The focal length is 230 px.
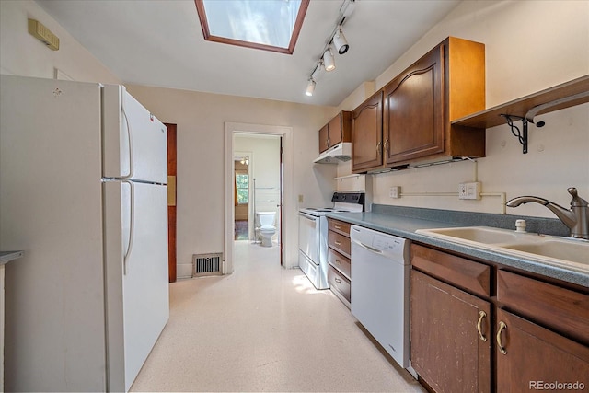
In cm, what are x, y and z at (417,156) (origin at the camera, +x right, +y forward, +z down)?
(89, 170, -29)

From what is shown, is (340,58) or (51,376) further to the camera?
(340,58)

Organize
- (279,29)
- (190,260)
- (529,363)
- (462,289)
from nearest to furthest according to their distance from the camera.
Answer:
(529,363)
(462,289)
(279,29)
(190,260)

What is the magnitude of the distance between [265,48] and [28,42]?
1730 millimetres

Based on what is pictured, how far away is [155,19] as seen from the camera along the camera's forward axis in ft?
6.12

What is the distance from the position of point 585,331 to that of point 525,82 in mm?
1306

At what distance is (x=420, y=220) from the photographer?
6.36ft

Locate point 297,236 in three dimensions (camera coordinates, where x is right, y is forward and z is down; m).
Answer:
(0.05, 3.53, 0.61)

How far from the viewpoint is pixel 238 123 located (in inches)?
129

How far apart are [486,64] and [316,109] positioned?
7.69ft

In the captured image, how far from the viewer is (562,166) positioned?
3.75 ft

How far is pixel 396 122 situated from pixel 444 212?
80cm

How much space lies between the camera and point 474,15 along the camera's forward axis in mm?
1568

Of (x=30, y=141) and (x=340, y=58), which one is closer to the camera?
(x=30, y=141)

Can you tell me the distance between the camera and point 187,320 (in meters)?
2.06

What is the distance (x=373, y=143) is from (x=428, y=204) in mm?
756

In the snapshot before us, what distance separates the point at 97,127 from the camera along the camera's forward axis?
1.23m

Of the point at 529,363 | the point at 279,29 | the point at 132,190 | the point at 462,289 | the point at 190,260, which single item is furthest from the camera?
the point at 190,260

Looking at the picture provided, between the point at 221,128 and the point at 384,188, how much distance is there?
7.48 ft

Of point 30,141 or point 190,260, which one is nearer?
point 30,141

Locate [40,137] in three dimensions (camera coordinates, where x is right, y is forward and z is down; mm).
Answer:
(-1317, 1210, -306)

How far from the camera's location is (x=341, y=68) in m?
2.55

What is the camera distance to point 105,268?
4.09 ft
